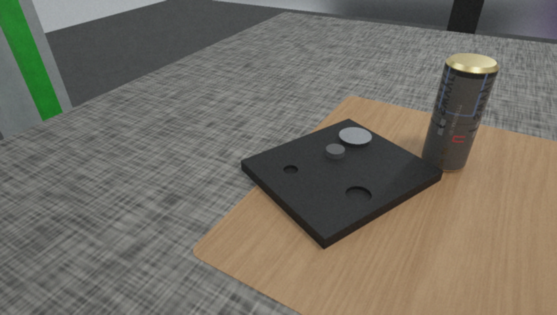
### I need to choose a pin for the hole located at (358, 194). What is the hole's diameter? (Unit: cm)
3 cm

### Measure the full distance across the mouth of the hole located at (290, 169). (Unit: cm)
2 cm

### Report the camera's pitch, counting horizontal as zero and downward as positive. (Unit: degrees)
35 deg

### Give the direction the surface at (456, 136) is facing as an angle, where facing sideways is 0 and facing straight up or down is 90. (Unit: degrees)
0 deg

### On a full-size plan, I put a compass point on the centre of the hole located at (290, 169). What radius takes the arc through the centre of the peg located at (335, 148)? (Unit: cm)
7 cm

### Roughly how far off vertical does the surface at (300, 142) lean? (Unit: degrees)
90 deg

